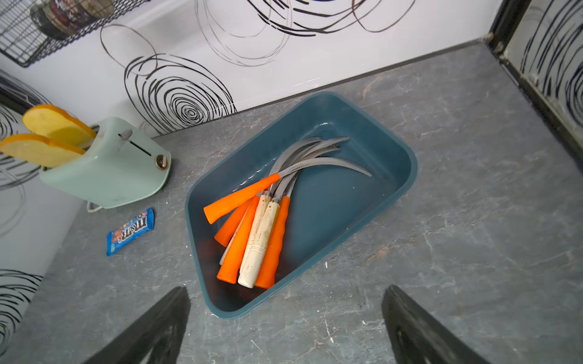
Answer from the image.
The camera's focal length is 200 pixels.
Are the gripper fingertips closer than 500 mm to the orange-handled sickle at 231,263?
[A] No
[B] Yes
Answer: [B]
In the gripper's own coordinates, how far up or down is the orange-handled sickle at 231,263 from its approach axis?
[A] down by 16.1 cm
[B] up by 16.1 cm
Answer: [A]
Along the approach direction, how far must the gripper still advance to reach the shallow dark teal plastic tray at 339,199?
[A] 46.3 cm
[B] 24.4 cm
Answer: [B]
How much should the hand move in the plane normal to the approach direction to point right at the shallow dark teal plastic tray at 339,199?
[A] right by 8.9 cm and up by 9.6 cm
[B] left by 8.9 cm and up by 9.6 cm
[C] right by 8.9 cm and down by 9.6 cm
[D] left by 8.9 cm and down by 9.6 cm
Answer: [C]
